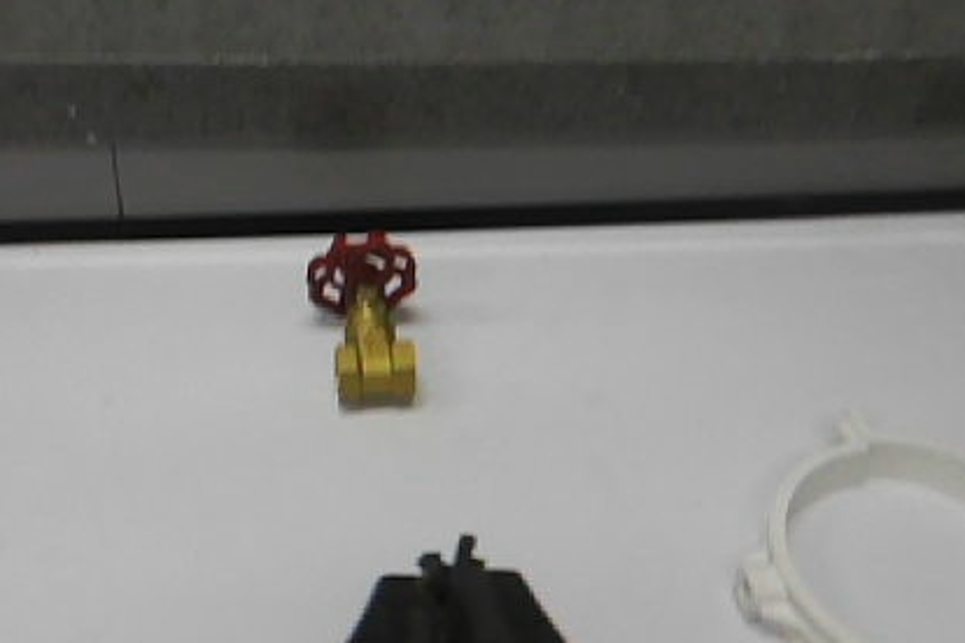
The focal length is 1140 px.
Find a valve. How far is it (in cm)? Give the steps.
Pixel: (360, 280)
Edges: (362, 236), (362, 404)
Apparent span = 404 - 236 = 168 px
True span ~ 7.7 cm
Distance from the camera = focal length * true span / apparent span = 1140 * 7.7 / 168 = 52.2 cm
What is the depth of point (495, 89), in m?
0.56
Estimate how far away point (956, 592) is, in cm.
44.3
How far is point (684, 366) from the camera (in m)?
0.54
